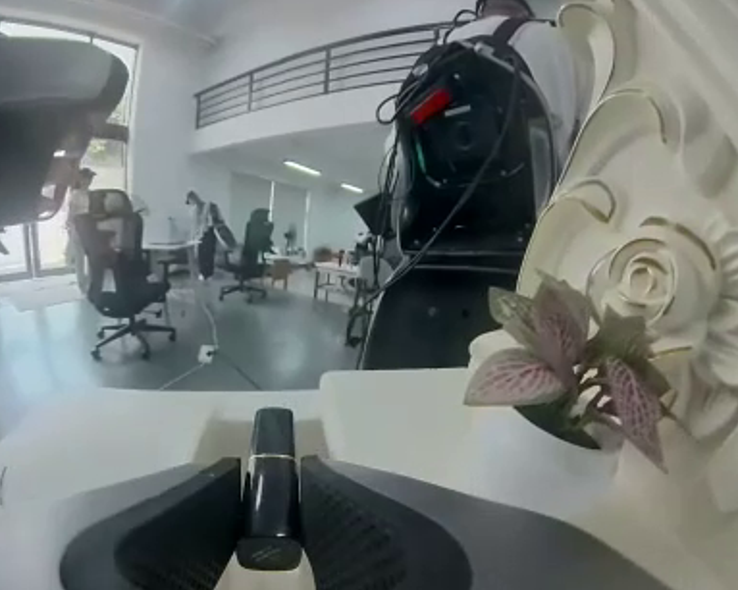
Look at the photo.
[request] What is the depth value of the point at [81, 261]? Roughly is fine.
[reply] 1.3 meters
[request] What's the camera's distance to the point at [195, 317]? Roughly is fine.
[reply] 2.6 meters
[request] Need depth of the point at [37, 340] from the camera. Roughly is fine.
[reply] 1.4 meters
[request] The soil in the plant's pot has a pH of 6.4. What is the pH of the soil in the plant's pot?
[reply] The soil has a pH of 6.4.
[request] Quick one: depth of the point at [274, 454]? Roughly is fine.
[reply] 0.1 meters
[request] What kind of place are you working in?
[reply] A bright, open office-like room.
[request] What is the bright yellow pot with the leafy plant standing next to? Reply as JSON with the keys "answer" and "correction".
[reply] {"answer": "a cream ornament with carved flowers and scrolls", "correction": "the pot is white, not bright yellow"}
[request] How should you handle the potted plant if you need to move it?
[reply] Hold the pot, not the leaves.
